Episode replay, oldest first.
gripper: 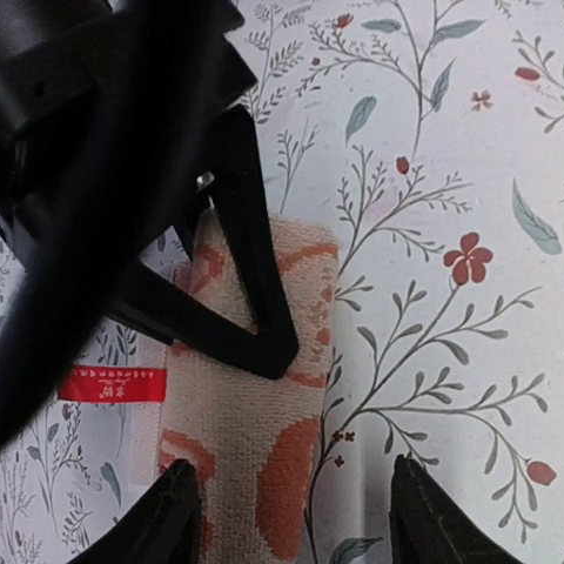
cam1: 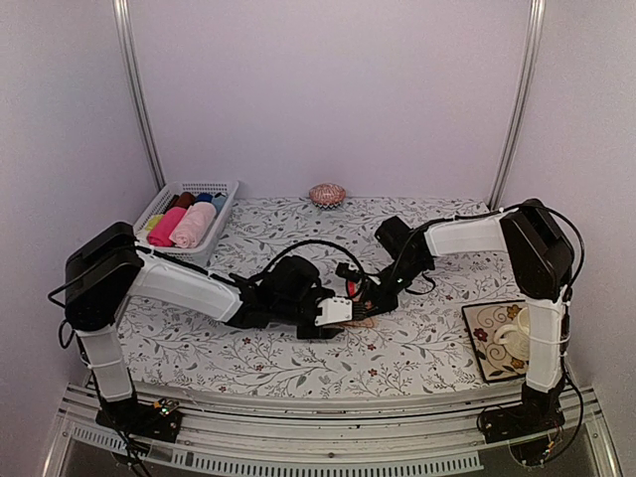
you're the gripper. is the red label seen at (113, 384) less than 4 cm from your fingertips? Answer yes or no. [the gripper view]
No.
